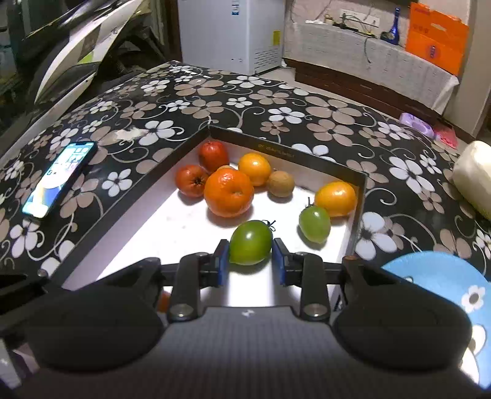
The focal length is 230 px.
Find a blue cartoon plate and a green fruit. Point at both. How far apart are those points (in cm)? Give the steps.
Blue cartoon plate: pixel (423, 268), depth ≈ 13.6 cm
Green fruit: pixel (251, 240), depth ≈ 13.8 cm
Difference in the image plane ≈ 14.3 cm
Depth difference = 13.8 − 13.6 = 0.2 cm
Distance = √(difference in the image plane² + depth difference²) = √(14.3² + 0.2²) = 14.3 cm
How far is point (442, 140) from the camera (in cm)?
113.3
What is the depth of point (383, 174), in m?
0.25
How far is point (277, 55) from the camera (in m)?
1.83
